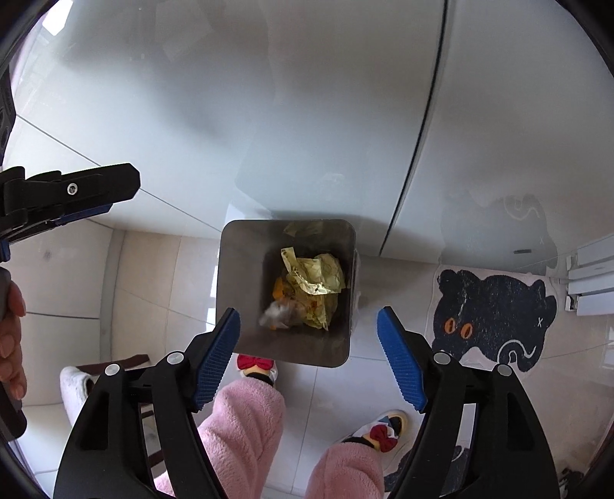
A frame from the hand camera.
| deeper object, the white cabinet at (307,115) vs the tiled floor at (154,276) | the tiled floor |
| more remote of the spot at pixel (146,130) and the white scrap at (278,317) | the white scrap at (278,317) |
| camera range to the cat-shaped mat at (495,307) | 0.54 metres |
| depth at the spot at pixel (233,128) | 0.16 metres |
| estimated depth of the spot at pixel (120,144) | 0.18 metres |
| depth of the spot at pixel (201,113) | 0.14 metres |
